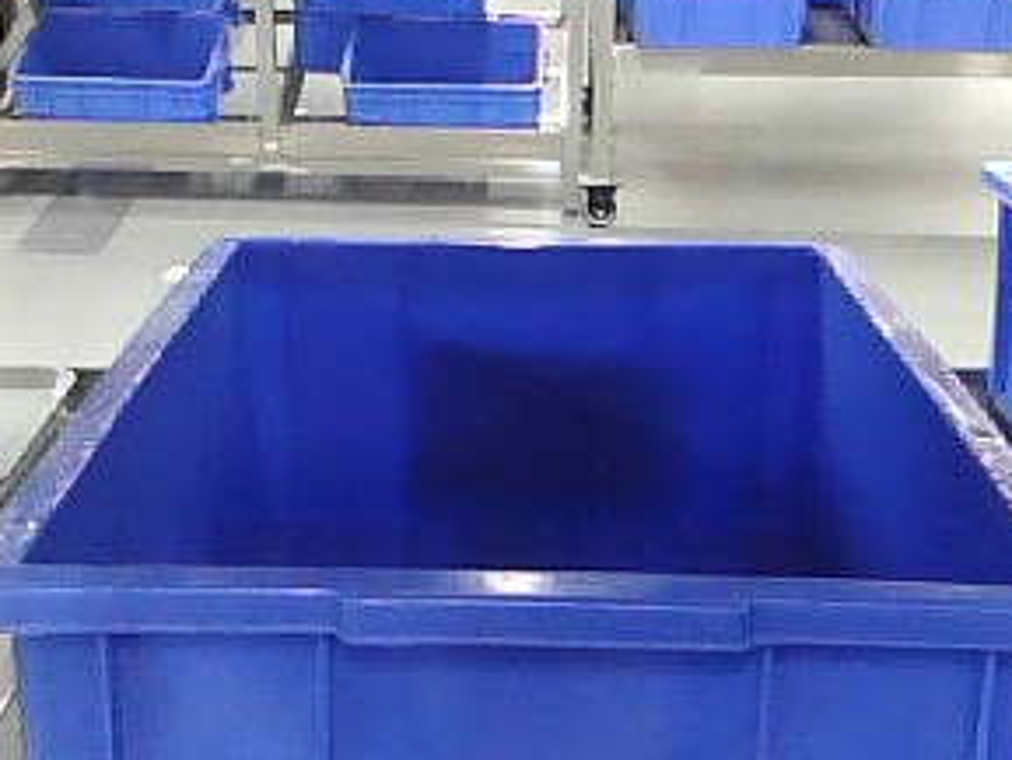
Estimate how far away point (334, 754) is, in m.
0.543
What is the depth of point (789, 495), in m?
0.975
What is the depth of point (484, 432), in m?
0.976
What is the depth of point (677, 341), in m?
0.960
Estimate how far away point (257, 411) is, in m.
0.981
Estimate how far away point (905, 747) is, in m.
0.540
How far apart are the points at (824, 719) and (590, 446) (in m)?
0.453
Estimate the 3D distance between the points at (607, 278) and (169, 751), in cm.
47.6
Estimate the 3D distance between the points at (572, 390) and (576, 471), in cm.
4.8
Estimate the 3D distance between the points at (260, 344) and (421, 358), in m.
0.091
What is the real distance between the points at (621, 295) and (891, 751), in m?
0.454
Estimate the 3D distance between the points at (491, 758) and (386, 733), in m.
0.034
